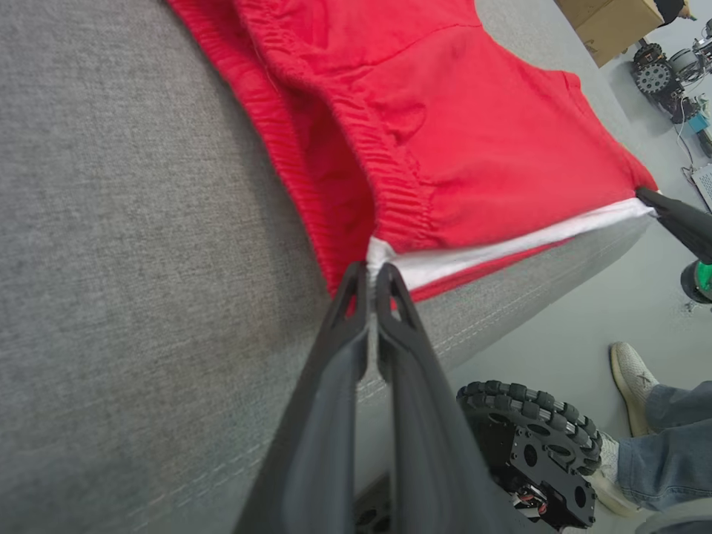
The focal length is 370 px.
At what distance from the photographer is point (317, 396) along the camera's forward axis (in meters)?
0.065

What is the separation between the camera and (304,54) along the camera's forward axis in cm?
15.3

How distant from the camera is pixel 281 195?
0.477 feet

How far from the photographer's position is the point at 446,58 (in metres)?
0.212

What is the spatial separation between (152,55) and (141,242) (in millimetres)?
70

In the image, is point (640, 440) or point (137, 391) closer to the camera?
point (137, 391)

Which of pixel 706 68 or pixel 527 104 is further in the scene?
pixel 706 68

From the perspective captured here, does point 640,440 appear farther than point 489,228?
Yes

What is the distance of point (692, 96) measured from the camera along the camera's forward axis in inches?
85.88

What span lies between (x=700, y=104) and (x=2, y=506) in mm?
3306

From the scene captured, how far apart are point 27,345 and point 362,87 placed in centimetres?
15.5

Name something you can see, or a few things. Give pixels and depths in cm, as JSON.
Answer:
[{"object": "cardboard box", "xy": [617, 23], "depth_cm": 98.6}]

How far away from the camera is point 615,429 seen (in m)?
0.779

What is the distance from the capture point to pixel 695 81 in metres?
2.096

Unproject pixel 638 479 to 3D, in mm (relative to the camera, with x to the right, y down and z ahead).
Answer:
(504, 380, 623)

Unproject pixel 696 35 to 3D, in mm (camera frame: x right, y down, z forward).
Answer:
(2261, -1536, 2194)

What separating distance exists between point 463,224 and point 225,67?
0.386 feet

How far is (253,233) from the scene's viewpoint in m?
0.134
